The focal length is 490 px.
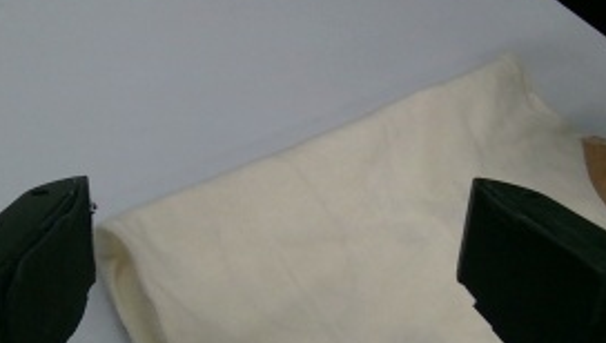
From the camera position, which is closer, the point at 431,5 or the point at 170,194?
the point at 170,194

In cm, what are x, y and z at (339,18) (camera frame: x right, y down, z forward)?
(2.1, -9.3, 30.6)

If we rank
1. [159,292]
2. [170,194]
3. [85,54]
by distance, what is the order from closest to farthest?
[159,292] < [170,194] < [85,54]

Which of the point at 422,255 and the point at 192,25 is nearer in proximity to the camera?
the point at 422,255

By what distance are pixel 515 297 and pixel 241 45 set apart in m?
0.203

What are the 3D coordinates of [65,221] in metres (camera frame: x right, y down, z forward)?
(-0.041, 0.009, 0.079)

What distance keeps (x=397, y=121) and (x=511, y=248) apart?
6.68 inches

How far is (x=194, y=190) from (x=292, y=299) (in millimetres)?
56

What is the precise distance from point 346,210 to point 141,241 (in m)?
0.089

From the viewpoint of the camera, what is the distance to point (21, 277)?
0.208 ft

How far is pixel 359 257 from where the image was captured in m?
0.200

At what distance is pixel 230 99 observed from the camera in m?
0.228

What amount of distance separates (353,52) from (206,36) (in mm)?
87

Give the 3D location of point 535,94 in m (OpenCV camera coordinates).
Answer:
(0.146, -0.048, 0.330)

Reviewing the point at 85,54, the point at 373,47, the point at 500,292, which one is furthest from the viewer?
the point at 373,47

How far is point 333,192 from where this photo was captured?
21.5 cm

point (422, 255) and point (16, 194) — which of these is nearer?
point (16, 194)

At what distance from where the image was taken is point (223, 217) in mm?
186

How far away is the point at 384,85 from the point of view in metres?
0.279

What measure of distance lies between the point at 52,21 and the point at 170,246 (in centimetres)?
12.9

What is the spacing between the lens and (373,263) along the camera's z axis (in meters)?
0.200

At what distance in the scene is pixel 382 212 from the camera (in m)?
0.219

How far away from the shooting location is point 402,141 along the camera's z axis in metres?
0.252
